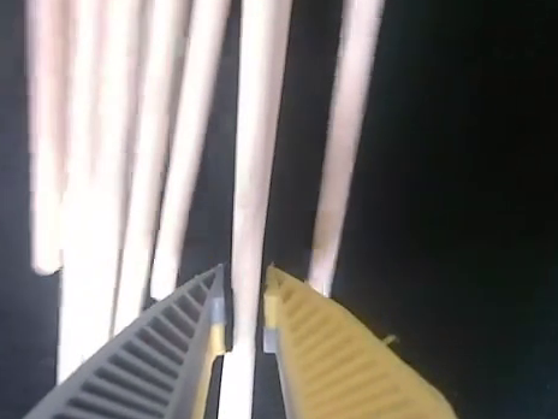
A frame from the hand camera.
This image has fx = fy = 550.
ok so the spot at pixel (x=173, y=13) and the spot at pixel (x=397, y=277), which one is further away from the camera in this shot
[A] the spot at pixel (x=173, y=13) [B] the spot at pixel (x=397, y=277)
Answer: [B]
Can you tell how far the spot at pixel (x=479, y=234) is from the camera?
[A] 26.5 centimetres [B] 6.9 centimetres [C] 13.5 centimetres
Answer: [C]
What's the camera depth reading for the spot at pixel (x=202, y=231)?
[A] 21.5 centimetres [B] 13.3 centimetres
Answer: [B]
Along the viewing direction, how far away is the spot at pixel (x=330, y=195)?
[A] 12.8 centimetres [B] 8.0 centimetres [C] 20.5 centimetres
Answer: [A]
